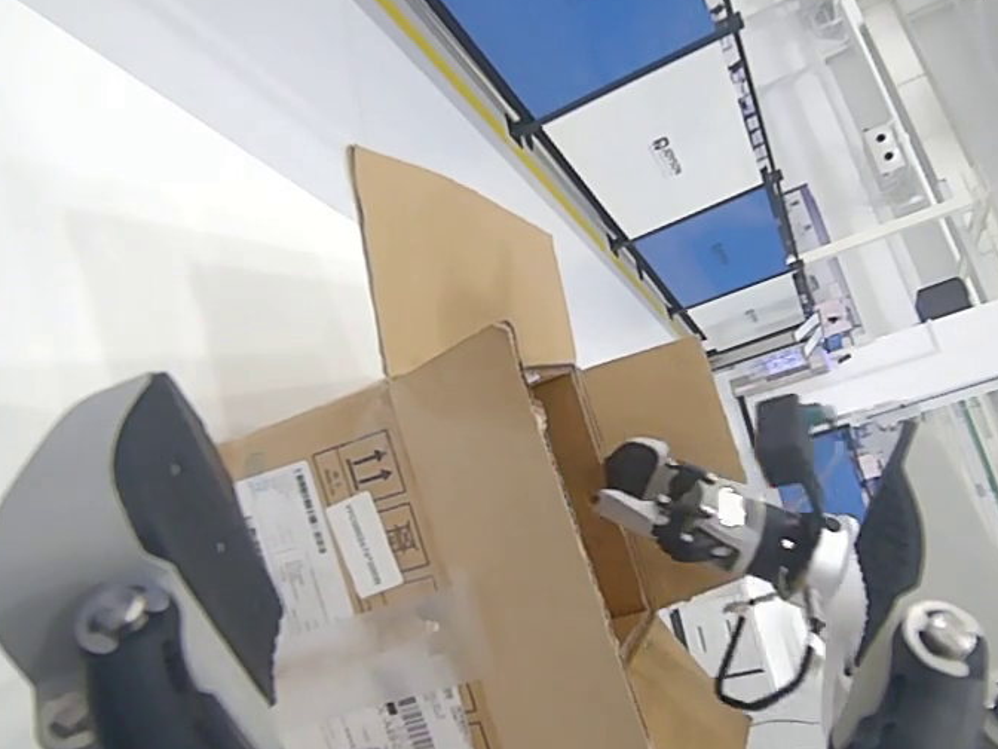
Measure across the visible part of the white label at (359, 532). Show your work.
Actual size ~ 4.6 cm
Edge pixels: (347, 498), (381, 592)
Size in the image = sqrt((381 - 347)**2 + (592 - 498)**2) = 100 px
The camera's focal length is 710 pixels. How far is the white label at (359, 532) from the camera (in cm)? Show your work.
Distance from the camera = focal length * actual size / size in the image = 710 * 4.6 / 100 = 32.7 cm
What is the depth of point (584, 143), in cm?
359.5
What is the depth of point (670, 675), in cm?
55.4
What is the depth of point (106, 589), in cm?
7.9
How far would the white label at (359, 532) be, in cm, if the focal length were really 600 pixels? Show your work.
Distance from the camera = focal length * actual size / size in the image = 600 * 4.6 / 100 = 27.6 cm
